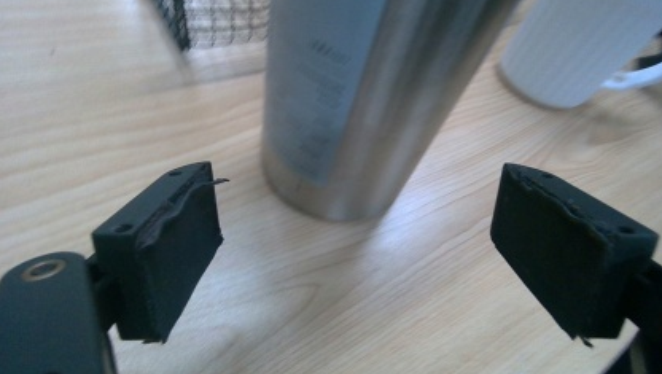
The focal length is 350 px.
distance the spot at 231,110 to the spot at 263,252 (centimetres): 10.0
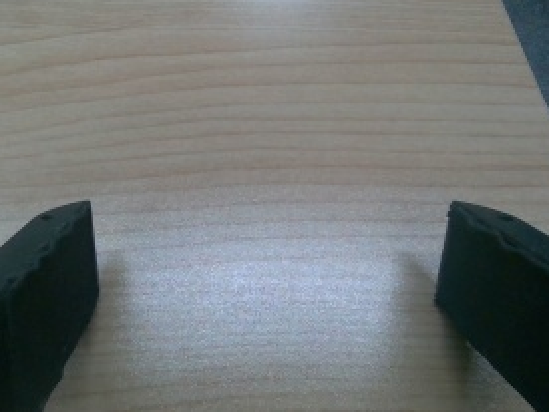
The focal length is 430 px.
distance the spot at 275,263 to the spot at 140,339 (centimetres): 3.8
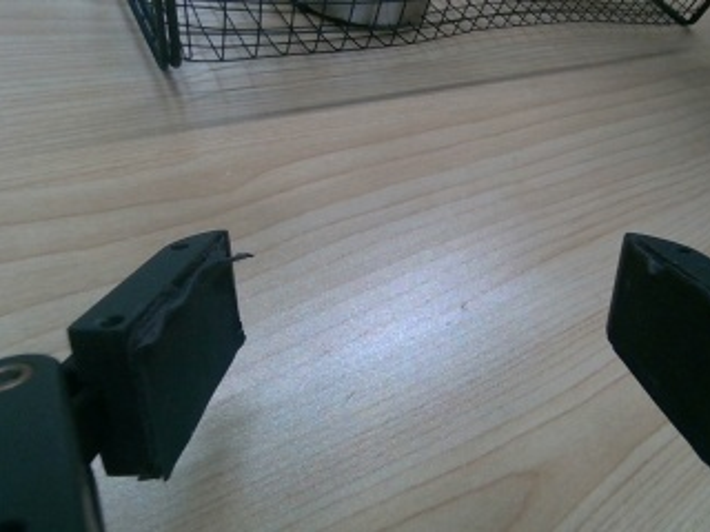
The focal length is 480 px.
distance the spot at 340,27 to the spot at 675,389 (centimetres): 21.7
